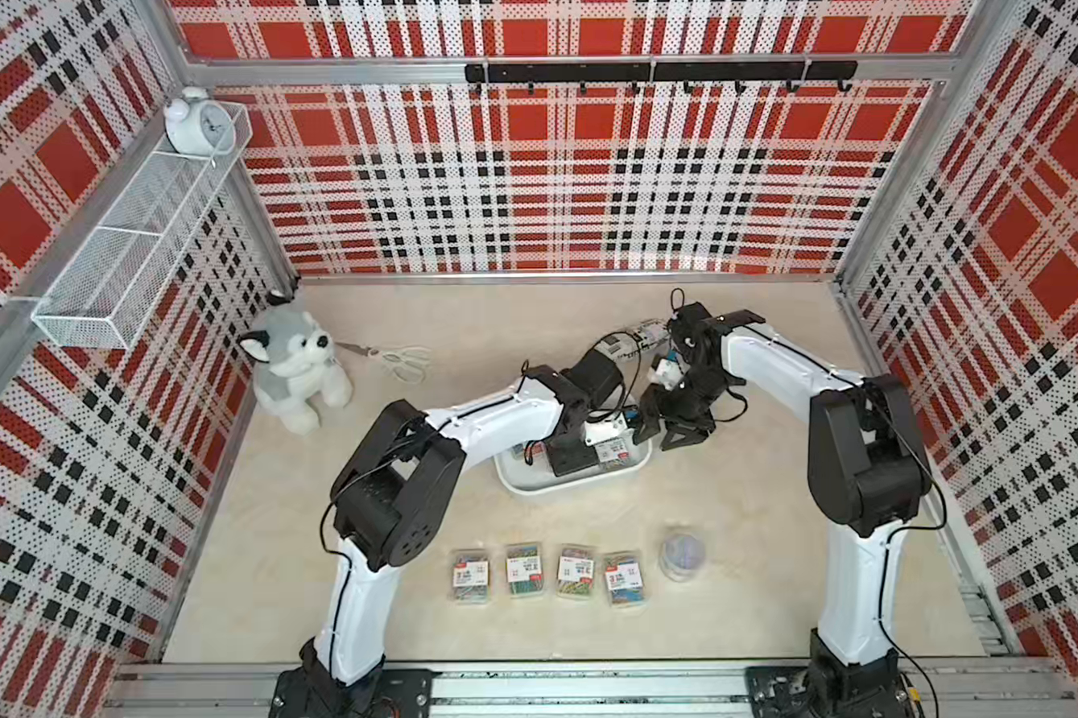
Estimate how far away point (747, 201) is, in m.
1.161
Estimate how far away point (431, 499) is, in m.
0.513
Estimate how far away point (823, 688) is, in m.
0.665
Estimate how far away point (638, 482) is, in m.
0.947
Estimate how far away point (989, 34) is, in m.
0.860
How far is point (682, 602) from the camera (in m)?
0.833
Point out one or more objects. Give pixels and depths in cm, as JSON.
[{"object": "round clear paper clip box", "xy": [683, 550], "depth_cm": 84.6}, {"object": "aluminium base rail", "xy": [607, 698], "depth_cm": 76.1}, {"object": "grey white husky plush", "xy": [299, 377], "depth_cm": 93.6}, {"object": "white wire mesh shelf", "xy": [105, 294], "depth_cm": 69.8}, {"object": "white alarm clock", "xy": [195, 124], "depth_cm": 81.0}]
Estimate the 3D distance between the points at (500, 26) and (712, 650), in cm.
93.6
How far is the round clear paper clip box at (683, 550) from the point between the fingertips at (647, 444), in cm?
16.7
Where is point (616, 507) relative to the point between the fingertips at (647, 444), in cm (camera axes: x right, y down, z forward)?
-5.2, 9.4, -1.8
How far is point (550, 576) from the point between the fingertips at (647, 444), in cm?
24.9
